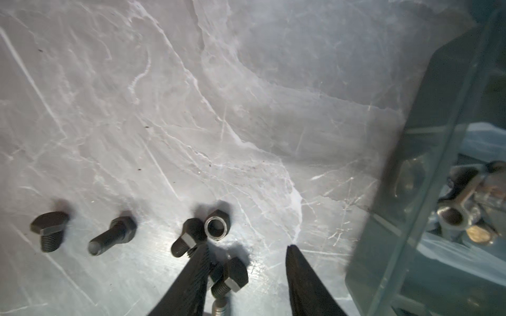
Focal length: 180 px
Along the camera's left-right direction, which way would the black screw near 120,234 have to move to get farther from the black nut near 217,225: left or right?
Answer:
left
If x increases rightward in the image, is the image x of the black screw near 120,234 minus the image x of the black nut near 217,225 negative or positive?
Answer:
negative
